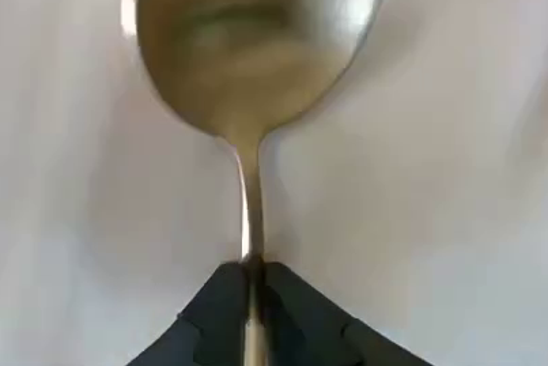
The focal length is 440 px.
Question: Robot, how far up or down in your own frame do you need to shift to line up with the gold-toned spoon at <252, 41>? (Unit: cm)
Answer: Offset is 5.7 cm up.

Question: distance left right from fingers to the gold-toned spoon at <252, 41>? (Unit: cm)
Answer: Close to 0.3 cm left.

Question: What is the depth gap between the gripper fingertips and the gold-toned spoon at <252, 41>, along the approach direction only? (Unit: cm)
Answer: 0.6 cm more.

